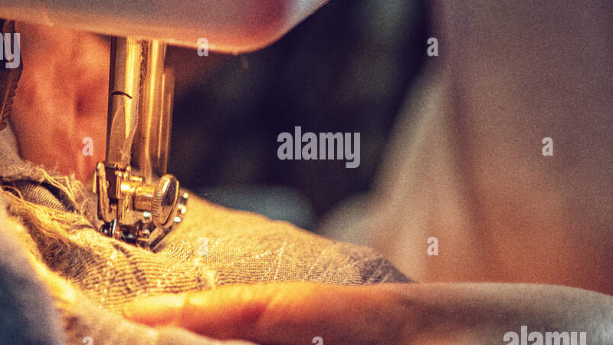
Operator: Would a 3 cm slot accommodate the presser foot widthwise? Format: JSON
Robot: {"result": true}
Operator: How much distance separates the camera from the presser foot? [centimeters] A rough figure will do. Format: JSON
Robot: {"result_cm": 26}
